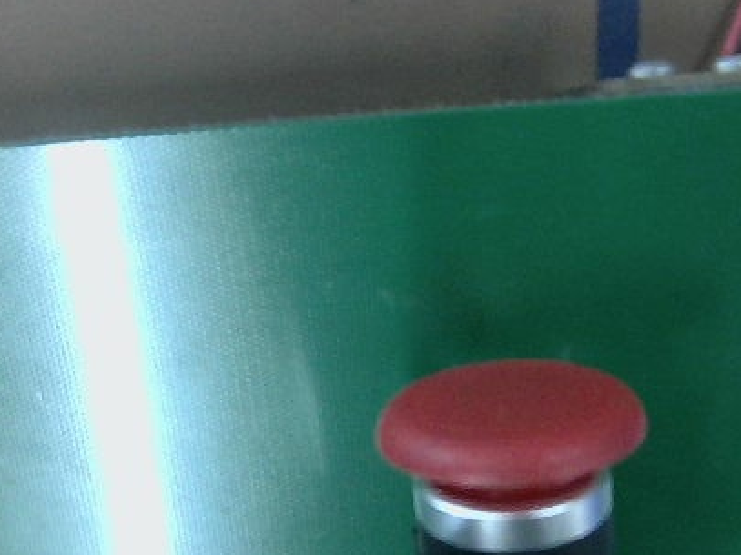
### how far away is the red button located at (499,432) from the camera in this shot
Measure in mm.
About 128 mm.

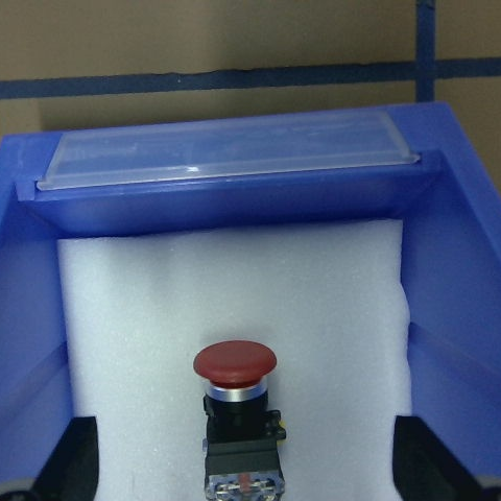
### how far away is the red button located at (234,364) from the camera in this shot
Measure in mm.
About 212 mm.

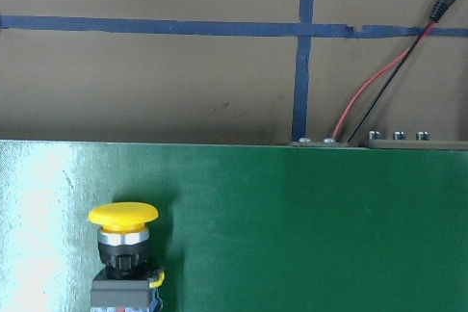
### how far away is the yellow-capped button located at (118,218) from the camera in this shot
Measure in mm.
About 252 mm.

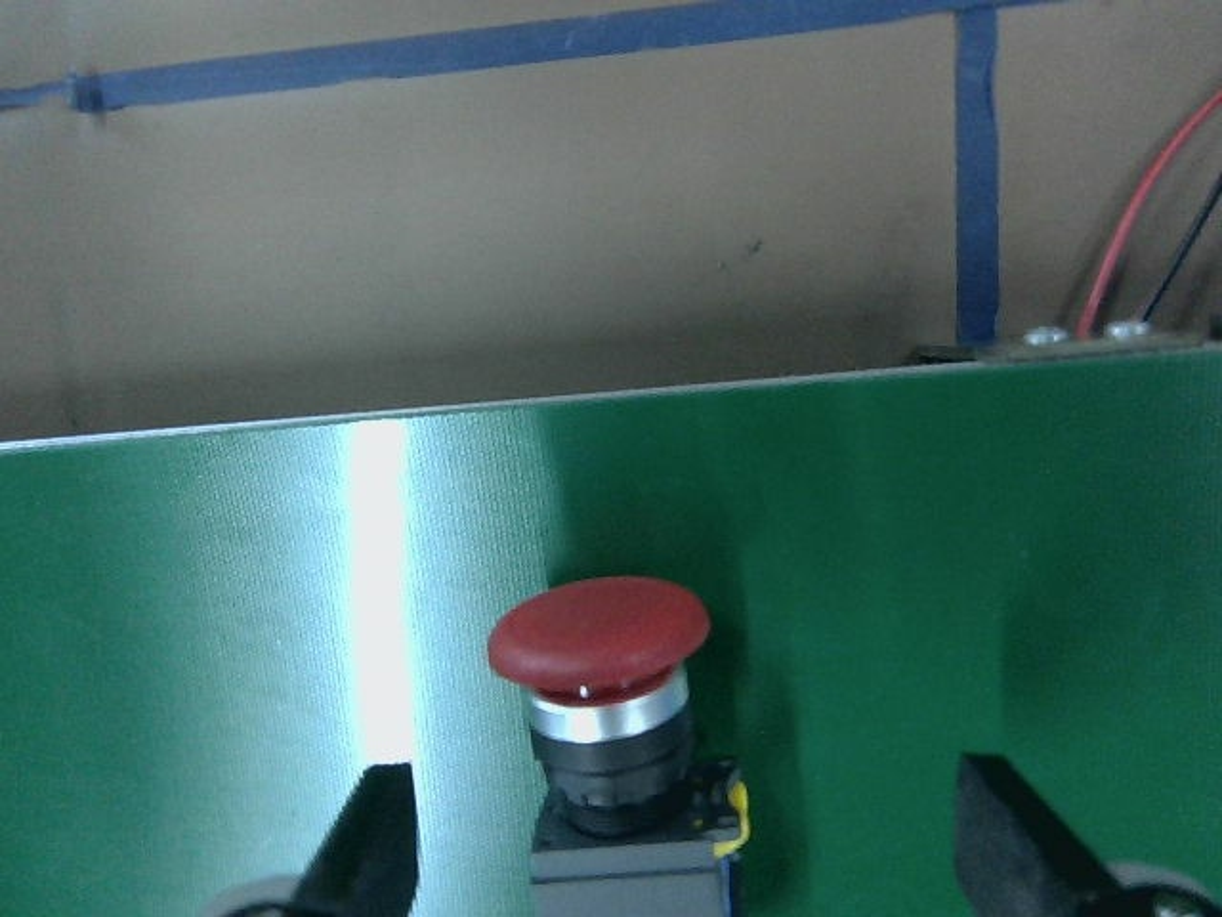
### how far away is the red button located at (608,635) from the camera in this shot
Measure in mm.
About 153 mm.

